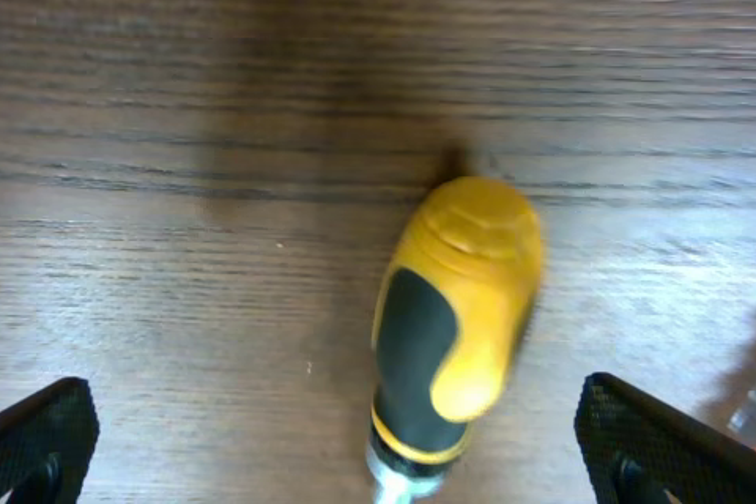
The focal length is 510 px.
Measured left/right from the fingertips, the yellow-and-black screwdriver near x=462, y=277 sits 0.022 m to the right.
